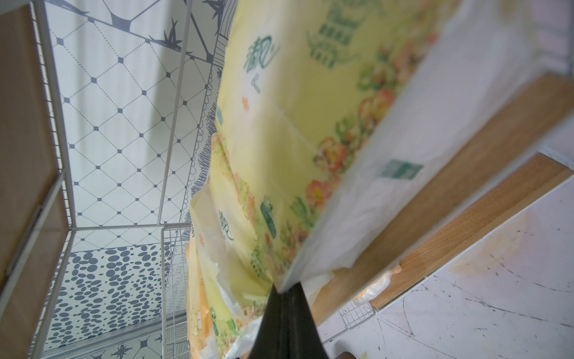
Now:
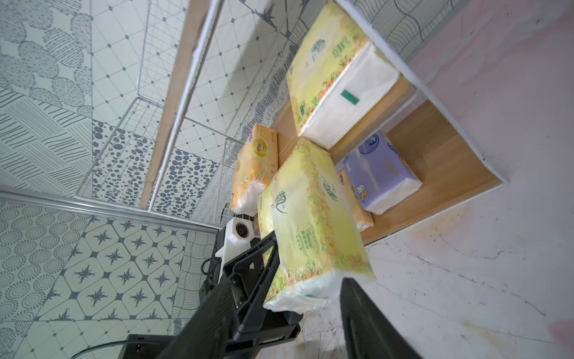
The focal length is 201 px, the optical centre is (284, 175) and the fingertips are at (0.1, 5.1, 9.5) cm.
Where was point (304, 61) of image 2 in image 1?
[239, 95]
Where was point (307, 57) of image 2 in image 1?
[242, 84]
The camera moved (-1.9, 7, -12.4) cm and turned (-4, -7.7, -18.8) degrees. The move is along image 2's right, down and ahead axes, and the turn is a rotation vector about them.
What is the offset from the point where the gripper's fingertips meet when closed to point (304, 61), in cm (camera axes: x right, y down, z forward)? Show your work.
Same point in image 1: (239, 95)
Lens distortion: small, but non-square pixels can throw off triangulation
Depth by eye ≈ 22.2 cm
Right of the camera ≈ 2.3 cm
Down from the camera ≈ -11.7 cm
Offset = (right, down, depth) - fingertips = (2.3, -11.7, 22.2) - (0.1, 5.1, 9.5) = (2.2, -16.8, 12.7) cm
Between the fingers? no
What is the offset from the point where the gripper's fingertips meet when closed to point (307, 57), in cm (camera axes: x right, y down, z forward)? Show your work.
Same point in image 1: (242, 84)
Lens distortion: small
With the camera's turn undone = (242, 84) rotated by (4, 7.7, 18.8) degrees = (303, 63)
Shift in y = 63 - 57 = 6 px, too small to triangulate
Depth by eye ≈ 21.8 cm
Right of the camera ≈ 2.5 cm
Down from the camera ≈ -12.0 cm
Offset = (right, down, depth) - fingertips = (2.5, -12.0, 21.8) - (0.1, 5.1, 9.5) = (2.4, -17.1, 12.3) cm
Between the fingers? no
